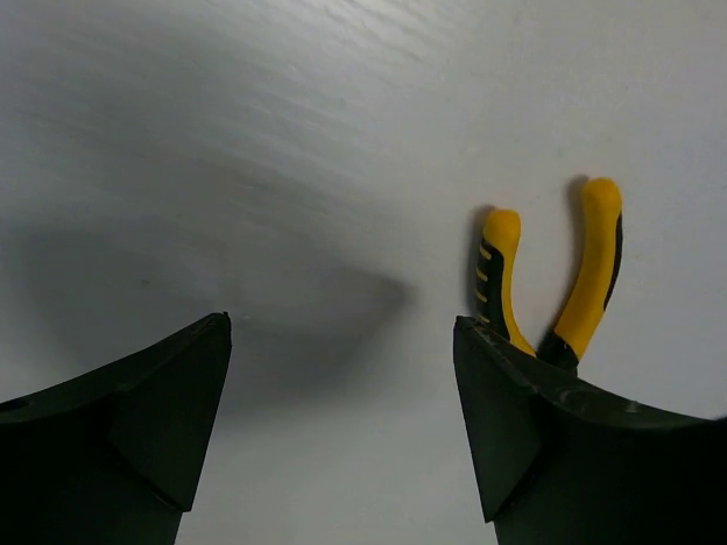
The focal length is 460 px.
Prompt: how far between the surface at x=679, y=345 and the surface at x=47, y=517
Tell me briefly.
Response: I get 27.4 cm.

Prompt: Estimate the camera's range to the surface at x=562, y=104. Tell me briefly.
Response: I'd estimate 15.3 cm.

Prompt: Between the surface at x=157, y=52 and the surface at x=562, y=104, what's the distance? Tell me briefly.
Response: About 12.4 cm apart.

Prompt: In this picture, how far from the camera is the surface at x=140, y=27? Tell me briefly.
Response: I'd say 11.0 cm.

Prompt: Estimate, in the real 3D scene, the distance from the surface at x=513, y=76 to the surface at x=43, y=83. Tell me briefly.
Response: It comes to 13.1 cm.

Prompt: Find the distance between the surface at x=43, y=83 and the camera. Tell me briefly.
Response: The surface at x=43, y=83 sits about 11.0 cm away.

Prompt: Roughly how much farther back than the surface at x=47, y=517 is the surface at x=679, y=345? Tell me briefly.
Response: by 17.3 cm

